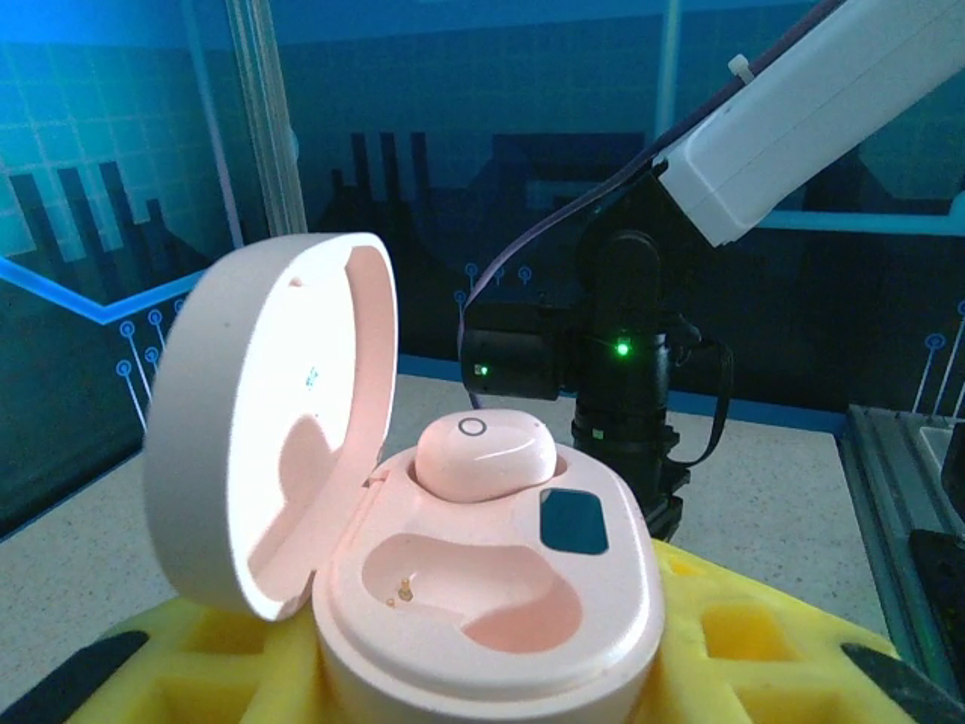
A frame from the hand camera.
Width of the seated earbud greater than 4 cm? Write 1 for yes and 0 for no. Answer: 0
Measure the straight-line distance from the lid at (276, 377) to the seated earbud at (477, 456). (in cm) Answer: approx. 2.8 cm
